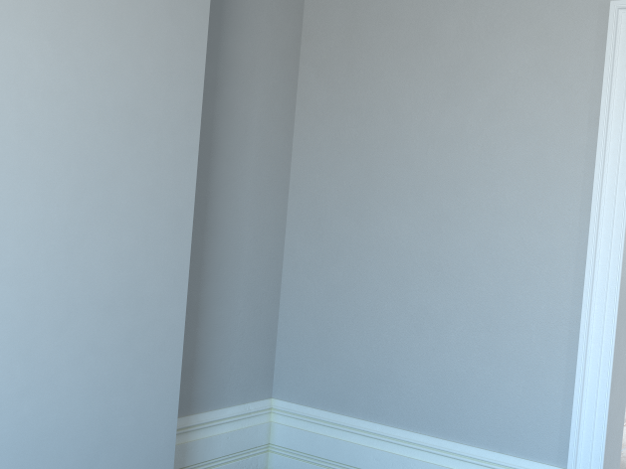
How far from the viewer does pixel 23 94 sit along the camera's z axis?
2784mm

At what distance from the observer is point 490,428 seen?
364cm

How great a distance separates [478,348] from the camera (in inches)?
145

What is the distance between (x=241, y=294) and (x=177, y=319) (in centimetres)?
73

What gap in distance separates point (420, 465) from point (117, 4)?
2.23 meters

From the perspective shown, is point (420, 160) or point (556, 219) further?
point (420, 160)

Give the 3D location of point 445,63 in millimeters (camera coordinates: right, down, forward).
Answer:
(575, -746, 3803)

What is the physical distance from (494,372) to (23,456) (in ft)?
6.02

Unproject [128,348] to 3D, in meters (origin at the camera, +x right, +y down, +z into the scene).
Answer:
(-0.65, 0.41, 3.21)

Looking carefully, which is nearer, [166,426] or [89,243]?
[89,243]

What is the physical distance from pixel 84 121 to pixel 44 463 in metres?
1.13

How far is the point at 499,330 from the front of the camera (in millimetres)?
3626

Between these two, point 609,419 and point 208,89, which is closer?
point 609,419

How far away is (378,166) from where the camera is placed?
4000mm

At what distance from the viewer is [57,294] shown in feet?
9.68

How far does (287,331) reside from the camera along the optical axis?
4297 millimetres

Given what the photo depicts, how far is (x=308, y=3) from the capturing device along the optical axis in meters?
4.26

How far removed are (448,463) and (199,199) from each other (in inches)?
61.0

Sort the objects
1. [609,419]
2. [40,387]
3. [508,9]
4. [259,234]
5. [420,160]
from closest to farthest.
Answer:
1. [40,387]
2. [609,419]
3. [508,9]
4. [420,160]
5. [259,234]

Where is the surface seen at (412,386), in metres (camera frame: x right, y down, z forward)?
(0.44, 0.67, 3.87)

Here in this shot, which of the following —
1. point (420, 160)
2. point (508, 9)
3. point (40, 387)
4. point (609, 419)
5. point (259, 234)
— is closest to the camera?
point (40, 387)

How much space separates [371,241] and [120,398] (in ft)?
4.47

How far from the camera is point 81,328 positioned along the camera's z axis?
304 cm
